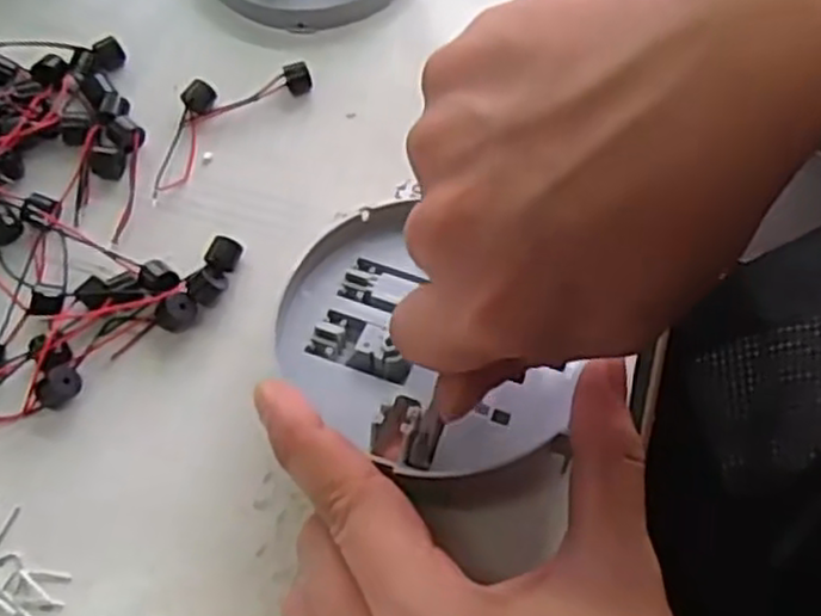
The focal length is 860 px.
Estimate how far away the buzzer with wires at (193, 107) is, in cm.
33.9
